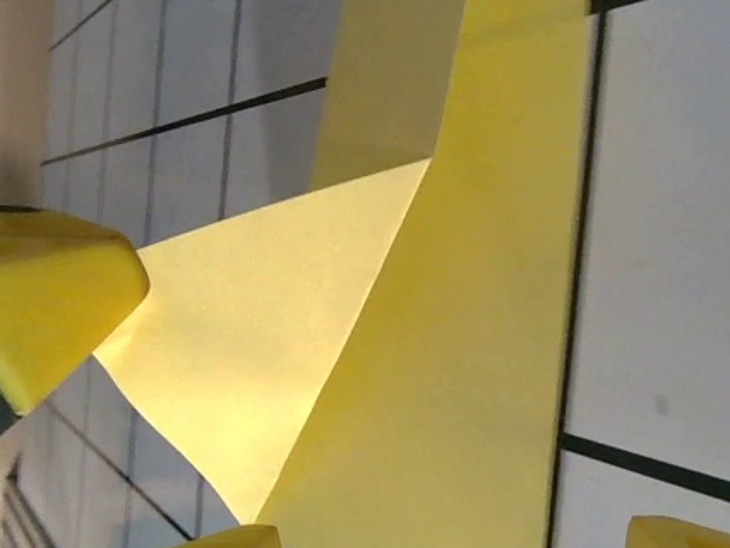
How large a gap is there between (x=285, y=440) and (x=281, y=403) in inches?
0.47

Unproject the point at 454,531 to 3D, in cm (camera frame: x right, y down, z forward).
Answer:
(2.4, 6.9, 17.8)

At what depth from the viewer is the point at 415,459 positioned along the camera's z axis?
0.193 m

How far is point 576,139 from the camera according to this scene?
154 mm

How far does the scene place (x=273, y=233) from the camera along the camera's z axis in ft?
0.502

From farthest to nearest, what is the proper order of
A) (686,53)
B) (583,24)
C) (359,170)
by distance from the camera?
(359,170) → (583,24) → (686,53)

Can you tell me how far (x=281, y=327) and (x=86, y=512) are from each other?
0.381m

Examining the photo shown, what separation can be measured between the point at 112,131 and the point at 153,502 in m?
0.243

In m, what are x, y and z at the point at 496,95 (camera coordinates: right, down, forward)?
(0.034, -0.047, 0.176)

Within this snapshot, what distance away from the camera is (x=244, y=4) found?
30.7 cm

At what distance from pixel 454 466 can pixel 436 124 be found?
0.096 metres

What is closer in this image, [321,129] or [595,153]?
[595,153]

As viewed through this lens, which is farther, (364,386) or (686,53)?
(364,386)

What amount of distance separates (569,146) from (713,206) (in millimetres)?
39

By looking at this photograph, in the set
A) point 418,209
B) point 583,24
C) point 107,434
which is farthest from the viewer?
point 107,434

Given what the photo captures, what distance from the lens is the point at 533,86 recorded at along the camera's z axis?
16.6 centimetres

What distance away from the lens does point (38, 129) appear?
0.676 metres

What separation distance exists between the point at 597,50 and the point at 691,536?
0.112m

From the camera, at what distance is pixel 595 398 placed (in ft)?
0.473

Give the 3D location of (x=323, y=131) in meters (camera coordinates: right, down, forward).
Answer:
(-0.014, -0.051, 0.246)

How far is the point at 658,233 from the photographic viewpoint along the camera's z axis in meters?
0.135

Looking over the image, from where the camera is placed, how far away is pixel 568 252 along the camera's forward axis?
6.04 inches

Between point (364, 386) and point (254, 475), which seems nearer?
point (254, 475)
